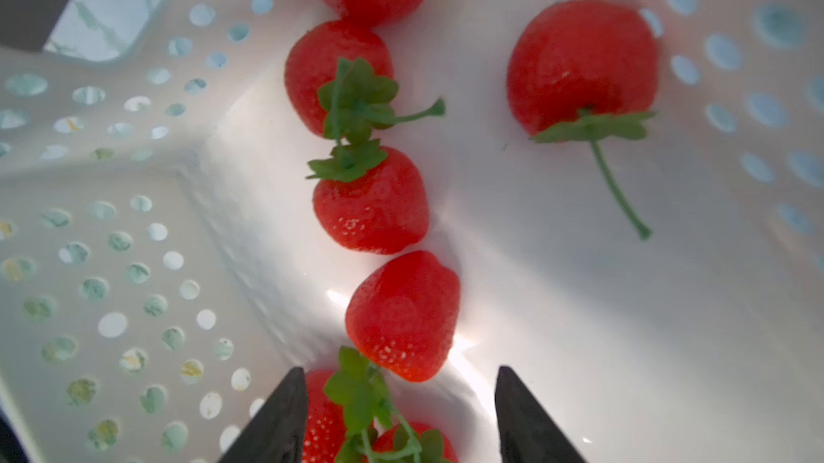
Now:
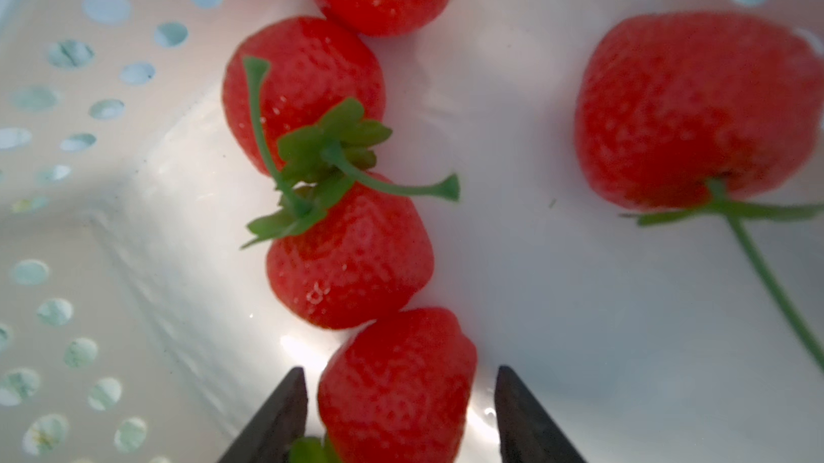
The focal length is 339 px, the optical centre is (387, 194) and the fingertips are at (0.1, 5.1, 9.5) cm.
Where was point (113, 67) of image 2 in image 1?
[202, 56]
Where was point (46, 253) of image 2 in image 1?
[149, 193]
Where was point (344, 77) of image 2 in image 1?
[360, 53]
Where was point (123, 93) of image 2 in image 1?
[205, 74]
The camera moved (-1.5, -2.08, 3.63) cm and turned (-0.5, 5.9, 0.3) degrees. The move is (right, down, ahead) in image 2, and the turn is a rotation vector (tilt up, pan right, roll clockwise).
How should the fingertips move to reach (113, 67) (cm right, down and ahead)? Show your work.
Same point in image 1: (202, 56)
Lens distortion: small
With the camera's turn undone = (202, 56) rotated by (0.5, -5.9, -0.3) degrees = (152, 44)
Shift in x = 152 - 113 = 39 px
Pixels from centre = 152 - 387 = -235 px
Depth = (focal length * move right - pixels from centre * move ahead) / shift = (339 * (-1.5) - (-235) * 3.63) / 39 = (-508.5 - (-853.05)) / 39 = 344.55 / 39 = 8.8 cm
Right of the camera ~ -7.2 cm
Down from the camera ~ -3.1 cm
Offset = (right, down, depth) - fingertips = (-7.2, -3.1, 8.8) - (0.1, 5.1, 9.5) = (-7.3, -8.2, -0.7) cm
If I closed now, would that point be between the fingertips? no
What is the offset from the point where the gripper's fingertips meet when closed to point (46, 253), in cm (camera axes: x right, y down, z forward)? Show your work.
Same point in image 1: (149, 193)
Lens distortion: small
With the camera's turn undone = (149, 193) rotated by (0.5, -5.9, -0.3) degrees = (93, 191)
Shift in y = 191 - 253 = -62 px
Pixels from centre = 191 - 194 = -3 px
Depth = (focal length * move down - pixels from centre * move ahead) / shift = (339 * (-2.08) - (-3) * 3.63) / (-62) = (-705.12 - (-10.89)) / (-62) = -694.23 / (-62) = 11.2 cm
Right of the camera ~ -11.4 cm
Down from the camera ~ 1.8 cm
Offset = (right, down, depth) - fingertips = (-11.4, 1.8, 11.2) - (0.1, 5.1, 9.5) = (-11.5, -3.3, 1.7) cm
If I closed now, would that point be between the fingertips? no
